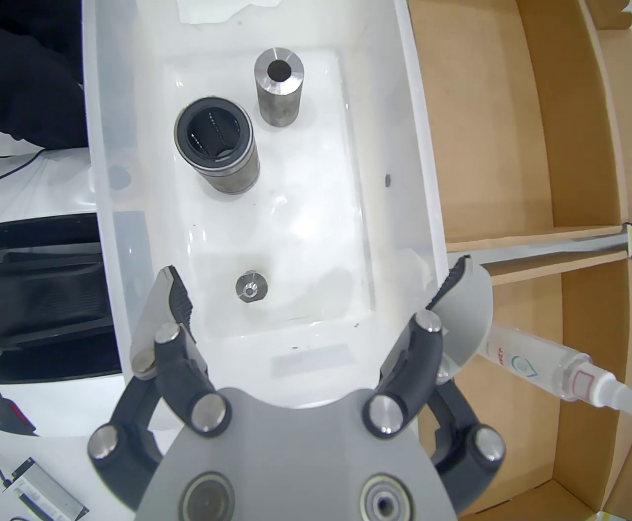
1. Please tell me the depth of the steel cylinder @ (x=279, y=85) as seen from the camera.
About 17.8 cm
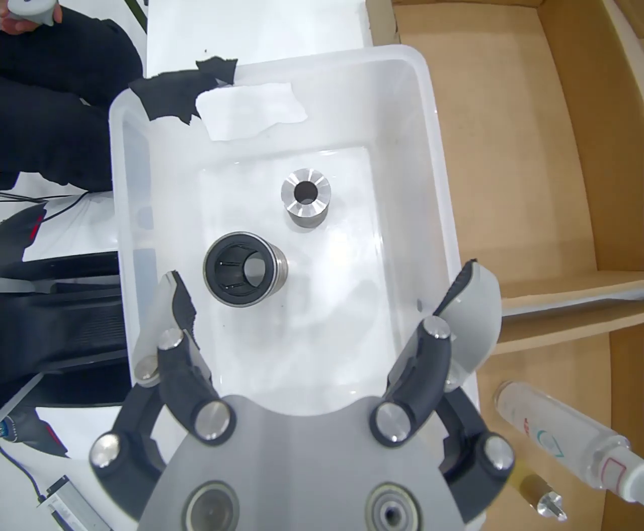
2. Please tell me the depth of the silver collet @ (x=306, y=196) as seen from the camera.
About 18.6 cm
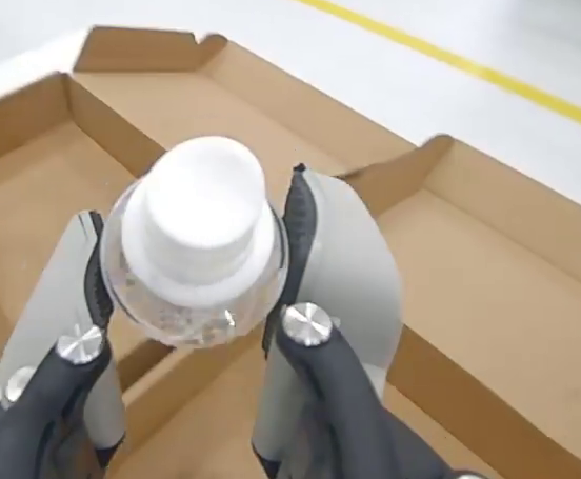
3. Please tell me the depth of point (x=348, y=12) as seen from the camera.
About 197.3 cm
